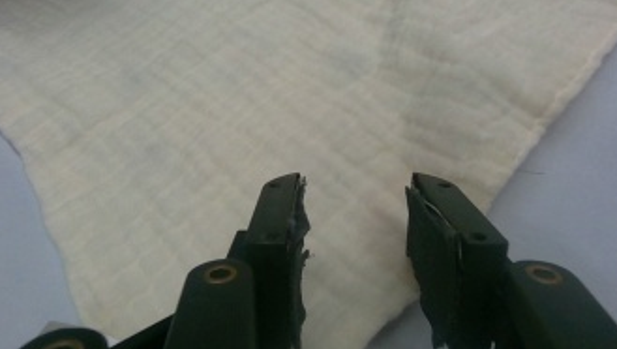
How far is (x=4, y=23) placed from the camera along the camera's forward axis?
0.233 m

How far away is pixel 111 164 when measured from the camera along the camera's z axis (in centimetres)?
16.4

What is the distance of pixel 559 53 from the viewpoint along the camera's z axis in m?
0.149

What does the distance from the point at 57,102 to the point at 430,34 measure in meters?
0.168

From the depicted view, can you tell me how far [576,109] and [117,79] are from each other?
188mm

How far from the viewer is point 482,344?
0.073 m

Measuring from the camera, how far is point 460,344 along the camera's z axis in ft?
0.243

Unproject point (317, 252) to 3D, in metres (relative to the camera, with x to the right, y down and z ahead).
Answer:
(0.003, 0.025, 0.128)

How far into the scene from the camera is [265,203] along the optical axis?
87mm

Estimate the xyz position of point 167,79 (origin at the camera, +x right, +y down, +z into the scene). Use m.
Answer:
(-0.062, -0.042, 0.183)

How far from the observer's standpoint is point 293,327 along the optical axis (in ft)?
0.247

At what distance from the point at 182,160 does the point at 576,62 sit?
0.494 feet

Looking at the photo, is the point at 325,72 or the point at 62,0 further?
the point at 62,0

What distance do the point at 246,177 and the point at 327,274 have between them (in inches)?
1.85

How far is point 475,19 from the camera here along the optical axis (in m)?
0.165

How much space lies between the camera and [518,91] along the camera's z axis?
14.2 cm

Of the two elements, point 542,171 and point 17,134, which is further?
point 17,134

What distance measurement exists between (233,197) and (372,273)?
2.17 inches

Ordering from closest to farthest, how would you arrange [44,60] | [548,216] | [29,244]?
1. [548,216]
2. [29,244]
3. [44,60]

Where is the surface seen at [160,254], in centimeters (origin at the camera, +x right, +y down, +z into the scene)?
(-5.0, 2.7, 13.9)

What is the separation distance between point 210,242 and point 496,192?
92mm

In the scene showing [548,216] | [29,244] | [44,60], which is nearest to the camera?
[548,216]
